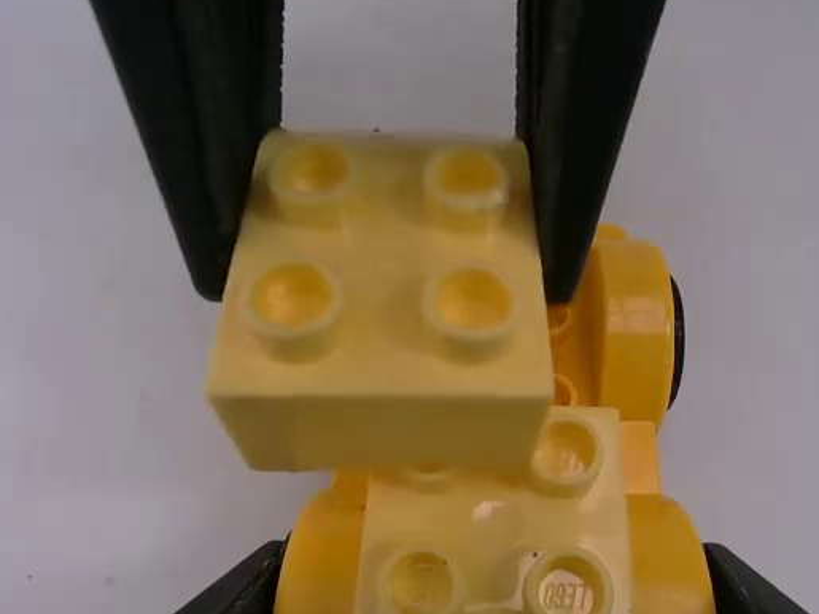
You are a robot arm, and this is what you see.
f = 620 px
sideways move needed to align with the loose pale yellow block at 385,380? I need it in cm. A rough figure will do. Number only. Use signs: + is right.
-1

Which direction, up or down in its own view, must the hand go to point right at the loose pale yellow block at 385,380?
up

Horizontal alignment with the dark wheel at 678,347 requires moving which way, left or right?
right

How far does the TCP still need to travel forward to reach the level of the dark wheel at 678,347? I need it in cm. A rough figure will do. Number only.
2

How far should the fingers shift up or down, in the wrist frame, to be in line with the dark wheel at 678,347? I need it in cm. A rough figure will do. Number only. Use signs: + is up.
+3

